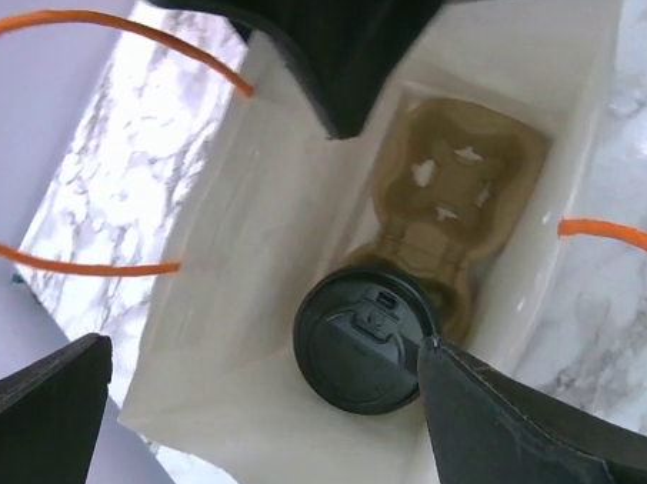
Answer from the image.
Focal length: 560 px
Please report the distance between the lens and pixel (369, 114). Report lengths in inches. 8.3 in
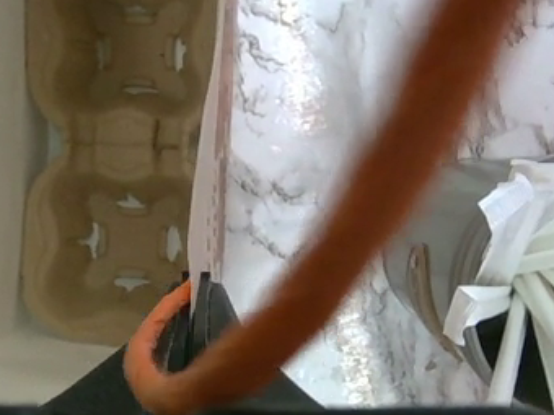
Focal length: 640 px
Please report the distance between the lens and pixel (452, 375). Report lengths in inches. 15.5 in
